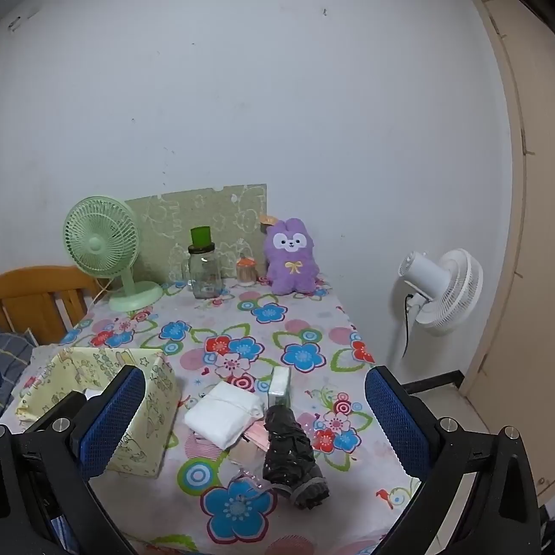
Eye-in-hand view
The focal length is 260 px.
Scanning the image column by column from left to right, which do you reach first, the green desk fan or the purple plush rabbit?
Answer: the green desk fan
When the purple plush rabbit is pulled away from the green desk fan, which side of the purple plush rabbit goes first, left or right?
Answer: right
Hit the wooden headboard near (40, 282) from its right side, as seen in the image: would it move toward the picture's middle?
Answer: no
